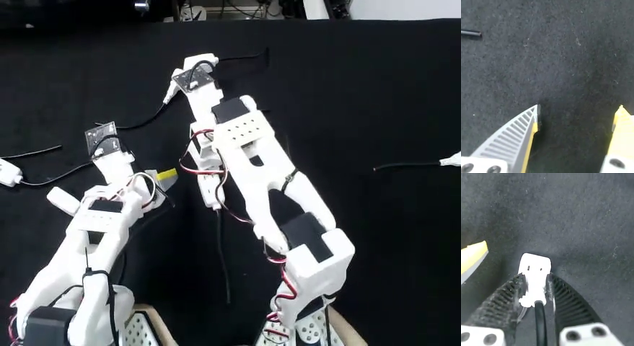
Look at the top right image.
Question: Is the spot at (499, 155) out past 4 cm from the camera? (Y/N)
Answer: Y.

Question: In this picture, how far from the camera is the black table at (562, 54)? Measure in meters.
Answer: 0.153 m.

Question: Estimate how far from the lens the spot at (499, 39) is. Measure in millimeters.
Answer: 140 mm.

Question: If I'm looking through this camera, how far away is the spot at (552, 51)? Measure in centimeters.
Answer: 15.0 cm.

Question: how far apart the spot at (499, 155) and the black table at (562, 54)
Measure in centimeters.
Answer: 10.3 cm.

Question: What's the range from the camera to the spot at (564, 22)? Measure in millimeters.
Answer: 156 mm.

